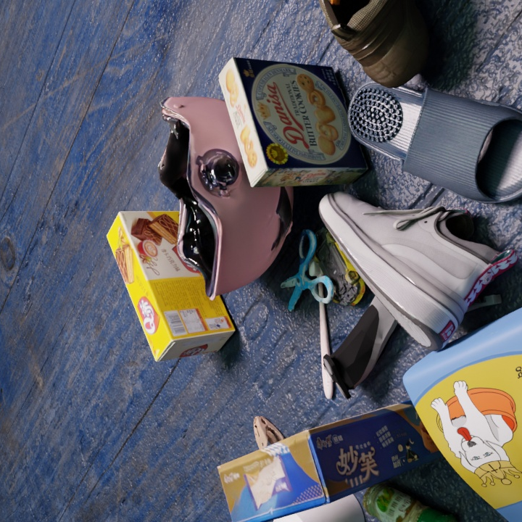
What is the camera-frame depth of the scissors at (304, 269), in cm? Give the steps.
Edges: (304, 230), (326, 303)
Physical size parallel to the image plane ~ 9.9 cm
Size in pixels = sqrt((326 - 304)**2 + (303 - 230)**2) = 76 px
Focal length ~ 670 px
Distance from the camera = focal length * physical size / size in pixels = 670 * 9.9 / 76 = 87.3 cm
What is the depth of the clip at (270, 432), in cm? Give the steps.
Edges: (259, 415), (271, 444)
Physical size parallel to the image plane ~ 4.3 cm
Size in pixels = sqrt((271 - 259)**2 + (444 - 415)**2) = 31 px
Distance from the camera = focal length * physical size / size in pixels = 670 * 4.3 / 31 = 92.9 cm
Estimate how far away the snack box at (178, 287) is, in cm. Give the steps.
Edges: (142, 211), (198, 354)
Physical size parallel to the image plane ~ 22.9 cm
Size in pixels = sqrt((198 - 142)**2 + (354 - 211)**2) = 154 px
Distance from the camera = focal length * physical size / size in pixels = 670 * 22.9 / 154 = 99.6 cm
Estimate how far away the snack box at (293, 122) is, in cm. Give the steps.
Edges: (226, 63), (365, 171)
Physical size parallel to the image plane ~ 20.5 cm
Size in pixels = sqrt((365 - 226)**2 + (171 - 63)**2) = 176 px
Distance from the camera = focal length * physical size / size in pixels = 670 * 20.5 / 176 = 78.0 cm
